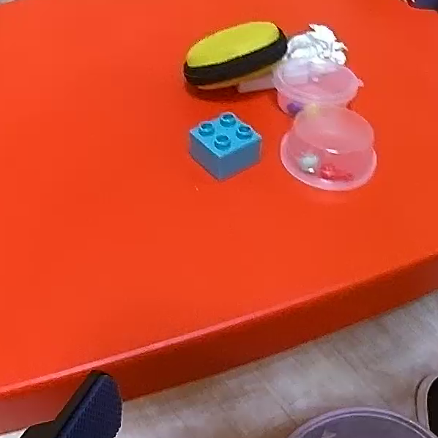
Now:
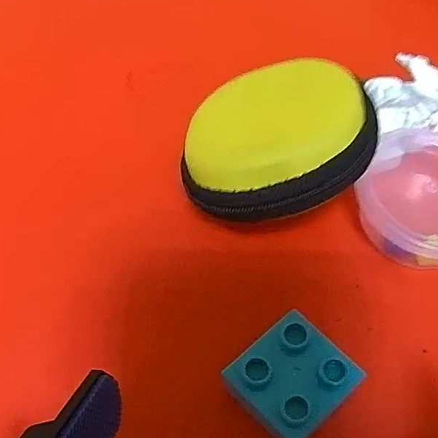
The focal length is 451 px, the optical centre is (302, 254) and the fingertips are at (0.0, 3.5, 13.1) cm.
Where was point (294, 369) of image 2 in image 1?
[225, 128]
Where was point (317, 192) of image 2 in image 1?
[247, 65]
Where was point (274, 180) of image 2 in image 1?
[225, 59]
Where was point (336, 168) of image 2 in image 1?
[258, 55]
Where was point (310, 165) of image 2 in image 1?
[244, 52]
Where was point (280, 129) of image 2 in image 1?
[233, 42]
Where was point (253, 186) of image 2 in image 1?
[215, 62]
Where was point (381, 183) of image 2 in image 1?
[290, 80]
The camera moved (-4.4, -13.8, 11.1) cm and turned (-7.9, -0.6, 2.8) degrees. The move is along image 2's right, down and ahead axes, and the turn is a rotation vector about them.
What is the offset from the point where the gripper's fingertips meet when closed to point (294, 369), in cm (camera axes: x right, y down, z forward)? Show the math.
Match in image 1: (225, 128)
Lens distortion: small
Without the rotation = (225, 128) rotated by (7.9, 0.6, -2.8) degrees = (218, 62)
Disparity in y = 62 - 369 = -307 px
Pixels from centre = 62 - 254 = -192 px
Depth = (focal length * move down - pixels from centre * move ahead) / disparity = (451 * (-13.8) - (-192) * 11.1) / (-307) = (-6223.8 - (-2131.2)) / (-307) = -4092.6 / (-307) = 13.3 cm
Right of the camera = (x - centre x) * depth / focal length = (294 - 302) * 13.3 / 451 = -0.2 cm
Down from the camera = (y - centre y) * depth / focal length = (369 - 254) * 13.3 / 451 = 3.4 cm
From the fingertips = (right, down, depth) - fingertips = (-0.2, 3.4, 13.3) - (0.0, 3.5, 13.1) = (-0.2, -0.1, 0.2) cm
Between the fingers? yes
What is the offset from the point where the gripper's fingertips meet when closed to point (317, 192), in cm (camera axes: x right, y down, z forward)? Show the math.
Match in image 1: (247, 65)
Lens distortion: too large to triangulate
Depth by eye: about 14.3 cm
Right of the camera = (x - centre x) * depth / focal length = (317 - 302) * 14.3 / 451 = 0.5 cm
Down from the camera = (y - centre y) * depth / focal length = (192 - 254) * 14.3 / 451 = -2.0 cm
From the fingertips = (right, down, depth) - fingertips = (0.5, -2.0, 14.3) - (0.0, 3.5, 13.1) = (0.5, -5.5, 1.2) cm
Between the fingers? no
